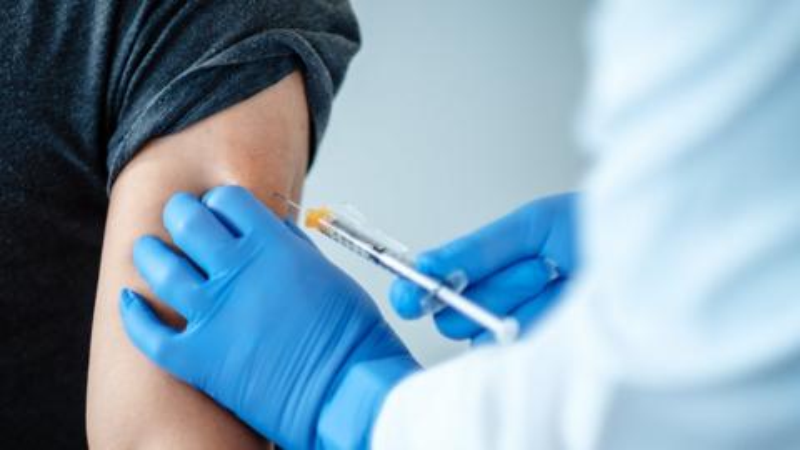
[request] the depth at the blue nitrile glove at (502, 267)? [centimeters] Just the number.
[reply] 55.0
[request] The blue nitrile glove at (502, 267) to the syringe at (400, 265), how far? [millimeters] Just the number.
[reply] 67
